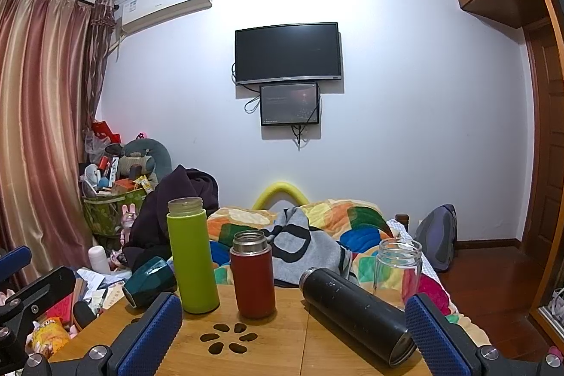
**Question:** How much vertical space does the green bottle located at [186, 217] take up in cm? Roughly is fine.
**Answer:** approx. 17 centimeters

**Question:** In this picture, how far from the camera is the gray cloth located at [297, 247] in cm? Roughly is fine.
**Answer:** approx. 69 centimeters

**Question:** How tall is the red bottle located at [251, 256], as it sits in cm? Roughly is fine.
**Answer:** approx. 13 centimeters

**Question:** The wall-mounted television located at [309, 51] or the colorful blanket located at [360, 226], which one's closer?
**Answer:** the colorful blanket

